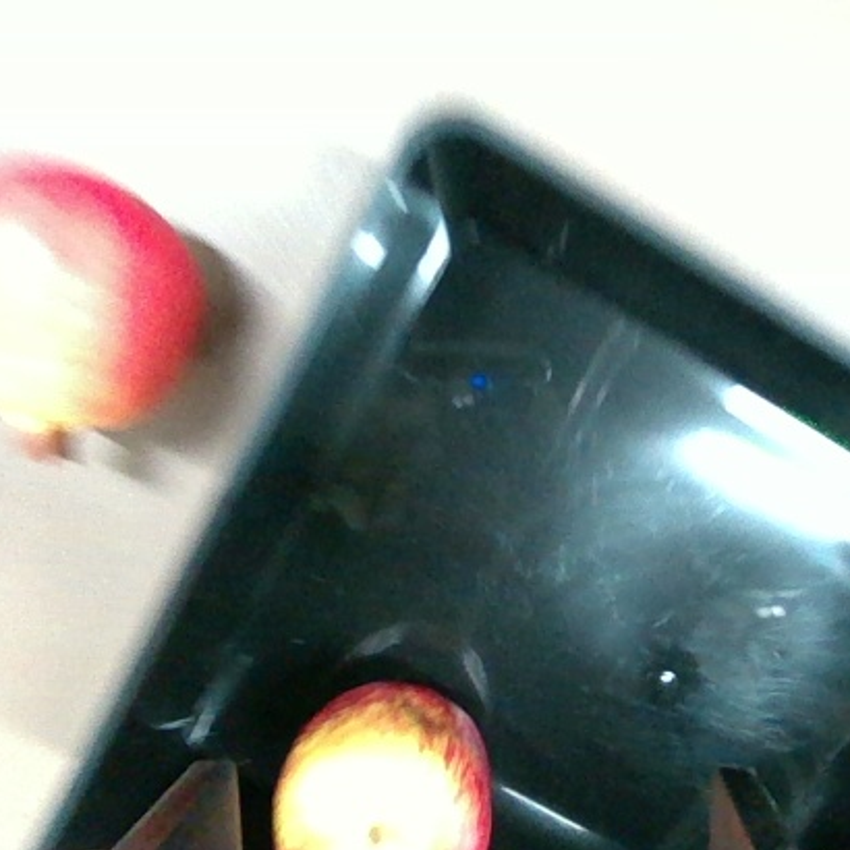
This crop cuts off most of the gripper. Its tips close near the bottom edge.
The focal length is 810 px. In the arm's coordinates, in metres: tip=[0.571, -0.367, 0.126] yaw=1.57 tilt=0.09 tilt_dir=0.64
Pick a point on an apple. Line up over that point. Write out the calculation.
Apple: at (380, 809)
Going straight down, the gripper lands at: (477, 619)
Gap right in the image ≈ -0.029 m
Gap up in the image ≈ -0.038 m
Image right, in the arm's axes = (cos(yaw), sin(yaw)) = (cos(1.57), sin(1.57)) = (0.001, 1.000)
Image up, in the arm's axes = (-sin(yaw), cos(yaw)) = (-1.000, 0.001)
Move = gap right · image right + gap up · image up = -0.029 · (0.001, 1.000) + (-0.038) · (-1.000, 0.001) = (0.038, -0.029) m
New position = tip + move = (0.571, -0.367) + (0.038, -0.029) = (0.609, -0.396) m
Distance to move = √(0.038² + (-0.029)²) = 0.048 m
Lined up to begin with (within 0.02 m)? 0.048 ≥ 0.02, so no
